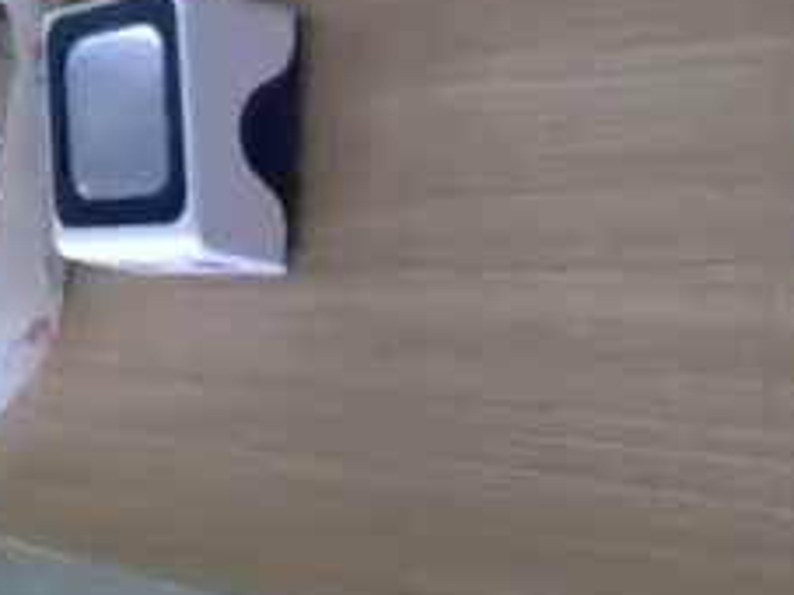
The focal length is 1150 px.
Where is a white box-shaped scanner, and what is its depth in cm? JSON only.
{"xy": [176, 78], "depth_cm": 46.9}
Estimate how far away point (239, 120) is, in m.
0.482
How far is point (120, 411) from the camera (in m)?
0.562
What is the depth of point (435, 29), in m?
0.479
